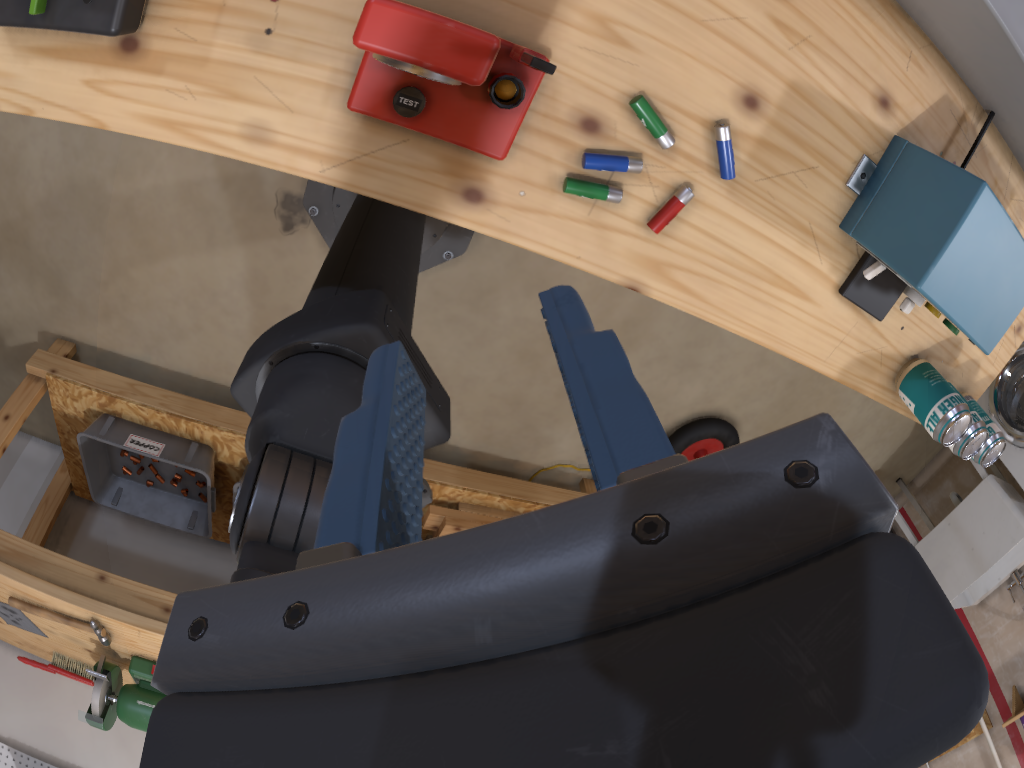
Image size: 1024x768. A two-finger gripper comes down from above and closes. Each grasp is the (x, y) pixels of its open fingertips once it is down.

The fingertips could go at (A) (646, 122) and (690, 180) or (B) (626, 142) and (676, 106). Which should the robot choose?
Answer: B

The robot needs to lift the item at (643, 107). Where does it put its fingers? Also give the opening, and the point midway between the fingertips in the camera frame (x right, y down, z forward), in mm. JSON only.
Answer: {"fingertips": [[633, 134], [666, 109]], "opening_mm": 36, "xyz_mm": [112, -213, 383]}

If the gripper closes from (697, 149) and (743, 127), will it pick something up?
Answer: Yes

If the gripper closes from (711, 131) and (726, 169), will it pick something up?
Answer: No

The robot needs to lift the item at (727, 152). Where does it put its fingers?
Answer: [[704, 152], [739, 146]]

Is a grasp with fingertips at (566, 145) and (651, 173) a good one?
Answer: Yes

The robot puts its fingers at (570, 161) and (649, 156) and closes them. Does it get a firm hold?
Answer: Yes

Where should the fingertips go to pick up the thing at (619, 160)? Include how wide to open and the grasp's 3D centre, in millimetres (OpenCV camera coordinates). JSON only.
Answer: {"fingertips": [[573, 155], [646, 165]], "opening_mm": 63, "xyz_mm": [81, -184, 403]}

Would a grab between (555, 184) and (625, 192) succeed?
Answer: Yes

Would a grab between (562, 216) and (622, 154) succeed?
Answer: No

